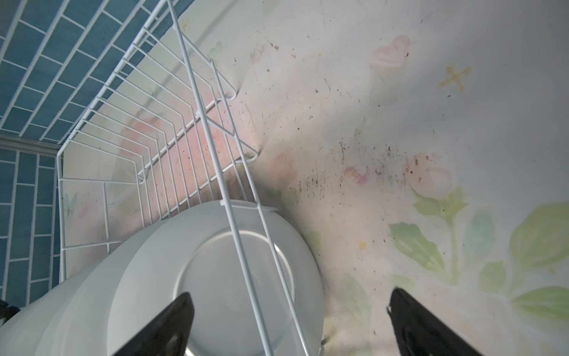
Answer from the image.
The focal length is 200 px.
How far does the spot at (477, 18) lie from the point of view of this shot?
187 millimeters
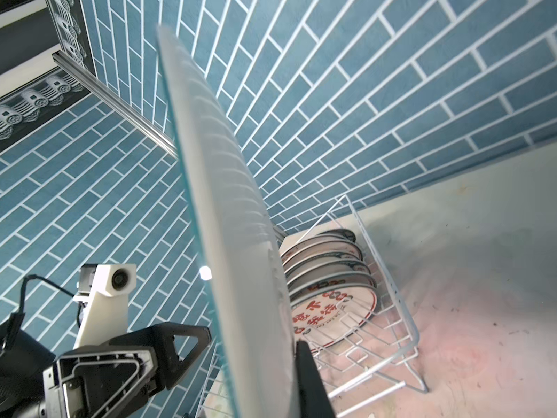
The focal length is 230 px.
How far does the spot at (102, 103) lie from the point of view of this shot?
813 millimeters
